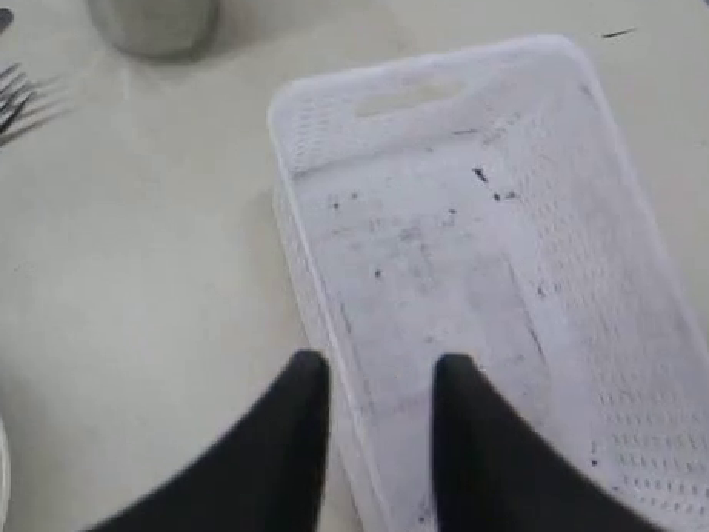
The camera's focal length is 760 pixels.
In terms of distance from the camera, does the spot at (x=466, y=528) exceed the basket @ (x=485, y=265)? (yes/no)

no

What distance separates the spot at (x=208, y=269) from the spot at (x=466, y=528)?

roughly 30.1 cm

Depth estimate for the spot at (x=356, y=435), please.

roughly 30.8 cm

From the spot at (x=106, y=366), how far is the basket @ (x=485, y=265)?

roughly 18.8 cm

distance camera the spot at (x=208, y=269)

roughly 36.3 cm

